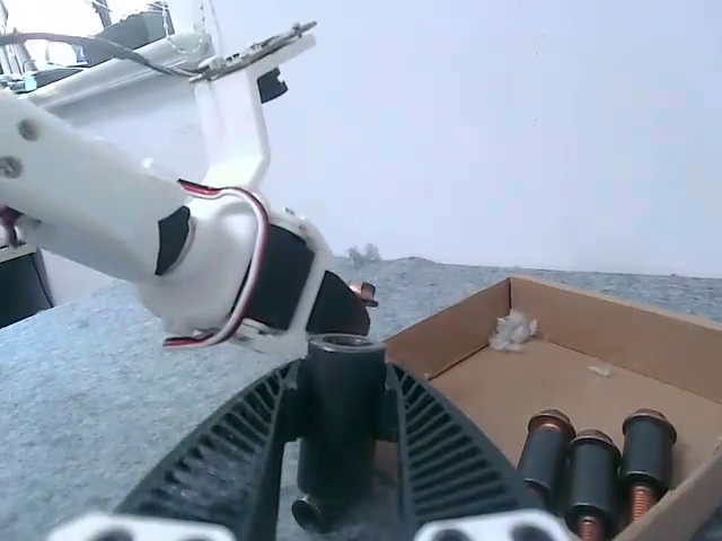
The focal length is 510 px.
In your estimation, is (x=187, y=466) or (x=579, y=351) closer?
(x=187, y=466)

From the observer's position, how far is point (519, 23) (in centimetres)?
39.4

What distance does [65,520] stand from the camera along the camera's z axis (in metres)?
0.253

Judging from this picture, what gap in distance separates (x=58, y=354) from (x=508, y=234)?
42.3cm

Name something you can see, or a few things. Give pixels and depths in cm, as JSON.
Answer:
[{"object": "black sleeve", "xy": [341, 441], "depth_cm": 11.8}]

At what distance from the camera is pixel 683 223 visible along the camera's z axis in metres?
0.382

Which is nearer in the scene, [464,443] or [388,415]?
[464,443]

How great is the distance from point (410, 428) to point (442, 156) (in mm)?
403

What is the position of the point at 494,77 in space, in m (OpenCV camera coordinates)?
(0.100, -0.160, 0.420)

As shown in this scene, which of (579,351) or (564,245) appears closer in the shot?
(579,351)

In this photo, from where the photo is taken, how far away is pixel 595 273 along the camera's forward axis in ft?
1.403

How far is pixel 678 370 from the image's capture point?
0.261m

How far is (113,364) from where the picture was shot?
0.421 m

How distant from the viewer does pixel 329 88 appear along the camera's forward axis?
517 millimetres

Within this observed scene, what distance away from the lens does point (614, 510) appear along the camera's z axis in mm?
188

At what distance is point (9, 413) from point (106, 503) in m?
0.173

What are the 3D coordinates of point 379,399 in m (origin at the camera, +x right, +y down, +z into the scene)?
(0.002, 0.030, 0.120)

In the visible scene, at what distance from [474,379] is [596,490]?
0.112 meters
